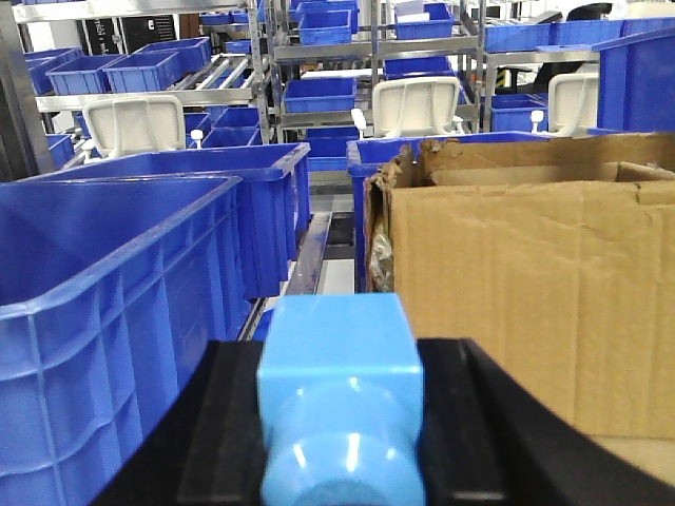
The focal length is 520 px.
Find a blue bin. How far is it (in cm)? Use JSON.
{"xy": [636, 99], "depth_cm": 83.5}
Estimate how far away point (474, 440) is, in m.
0.083
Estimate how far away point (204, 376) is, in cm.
9.6
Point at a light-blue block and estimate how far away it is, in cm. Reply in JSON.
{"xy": [341, 376], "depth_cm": 8.9}
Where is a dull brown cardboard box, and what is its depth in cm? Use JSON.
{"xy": [554, 273], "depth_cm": 30.1}
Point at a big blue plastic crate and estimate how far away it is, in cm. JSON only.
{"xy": [111, 311], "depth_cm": 27.4}
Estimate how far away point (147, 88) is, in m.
2.651
